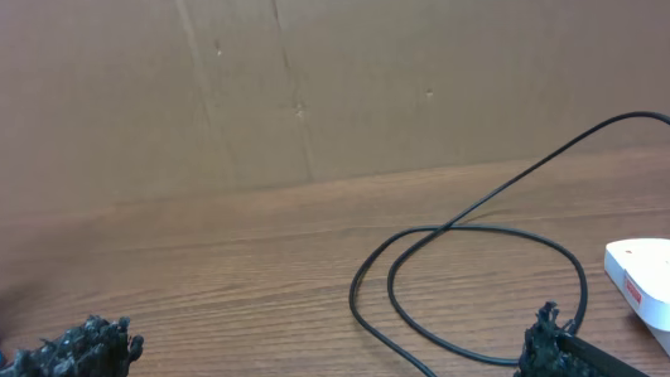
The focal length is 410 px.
Depth to the point at <314, 100>, please. (Unit: millimetres)
614 mm
At what distance from the camera does the point at <357, 189> appear (millimetres)?
610 mm
Range to the point at <184, 80> (millimetres)?
634 mm
The point at <515, 231> is how far from the camera (millimetres)?
435 mm
does the point at <550, 265> exceed 200 mm in distance from the camera
Yes
